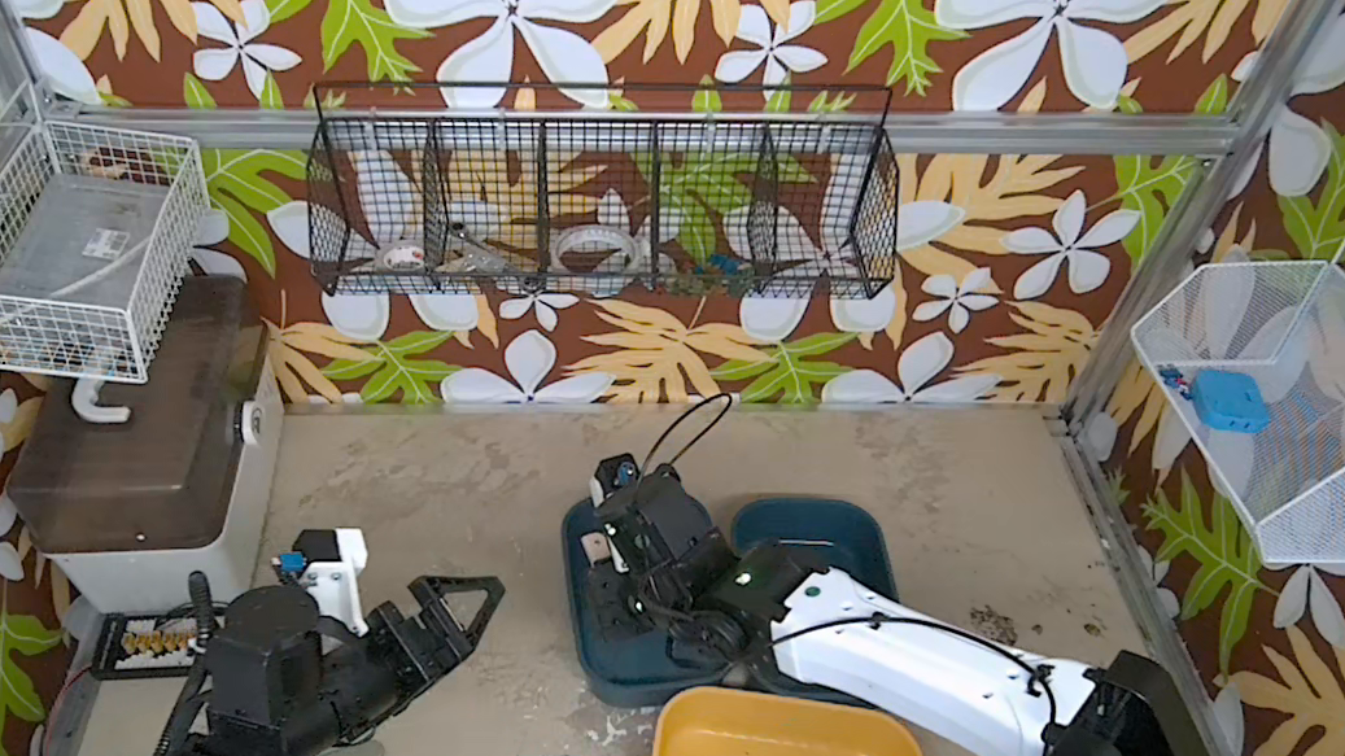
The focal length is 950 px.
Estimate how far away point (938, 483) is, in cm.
116.1
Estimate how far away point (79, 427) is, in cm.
93.3
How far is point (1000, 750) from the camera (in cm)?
51.2
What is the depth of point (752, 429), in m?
1.22
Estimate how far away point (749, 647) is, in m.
0.61
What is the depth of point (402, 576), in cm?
106.6
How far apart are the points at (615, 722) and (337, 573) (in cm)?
37.2
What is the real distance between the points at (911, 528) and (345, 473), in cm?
68.1
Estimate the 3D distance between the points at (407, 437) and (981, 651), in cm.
81.7
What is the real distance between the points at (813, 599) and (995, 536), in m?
0.59
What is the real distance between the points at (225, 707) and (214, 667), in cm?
3.2
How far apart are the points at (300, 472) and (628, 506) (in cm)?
63.1
